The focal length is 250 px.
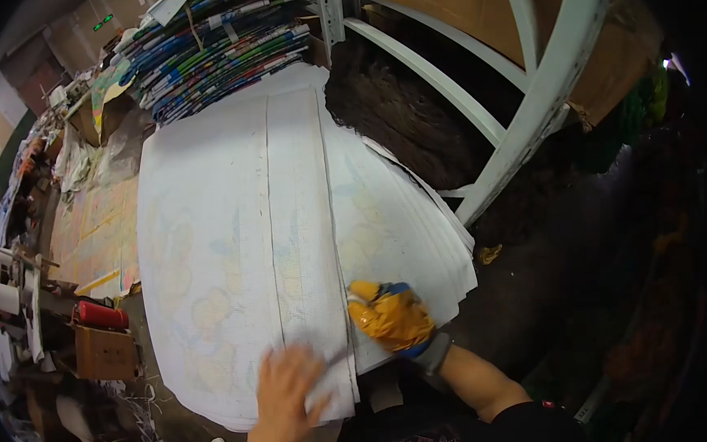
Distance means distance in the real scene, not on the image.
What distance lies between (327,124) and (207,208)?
0.297 m

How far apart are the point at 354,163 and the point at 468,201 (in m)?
0.220

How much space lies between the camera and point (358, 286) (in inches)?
12.55

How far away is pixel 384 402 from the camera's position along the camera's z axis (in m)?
0.828

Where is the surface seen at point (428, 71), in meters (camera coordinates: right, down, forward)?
(0.121, -0.231, 0.329)

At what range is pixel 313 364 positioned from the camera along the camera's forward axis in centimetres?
26.3

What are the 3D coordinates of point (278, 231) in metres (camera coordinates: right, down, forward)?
(-0.123, 0.017, 0.398)

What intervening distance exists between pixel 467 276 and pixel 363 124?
342 millimetres

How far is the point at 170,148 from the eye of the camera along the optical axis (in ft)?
1.570

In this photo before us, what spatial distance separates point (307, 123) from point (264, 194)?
185 millimetres

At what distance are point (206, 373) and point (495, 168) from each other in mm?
525

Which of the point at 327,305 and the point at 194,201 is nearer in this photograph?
the point at 327,305

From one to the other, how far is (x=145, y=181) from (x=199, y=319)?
1.275 feet

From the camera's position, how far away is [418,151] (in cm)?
41.4

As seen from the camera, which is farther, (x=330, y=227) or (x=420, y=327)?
(x=330, y=227)

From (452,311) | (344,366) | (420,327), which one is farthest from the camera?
(452,311)

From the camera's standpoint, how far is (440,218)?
43.3cm

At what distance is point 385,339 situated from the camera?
27.2 centimetres

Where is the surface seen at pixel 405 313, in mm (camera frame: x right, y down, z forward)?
(62, 107, 272)

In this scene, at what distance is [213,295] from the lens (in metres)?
0.347

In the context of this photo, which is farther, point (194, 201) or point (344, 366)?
point (194, 201)

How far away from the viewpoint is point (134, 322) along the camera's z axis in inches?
39.16

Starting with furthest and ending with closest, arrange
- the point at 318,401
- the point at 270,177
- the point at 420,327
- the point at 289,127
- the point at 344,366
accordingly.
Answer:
1. the point at 289,127
2. the point at 270,177
3. the point at 344,366
4. the point at 420,327
5. the point at 318,401
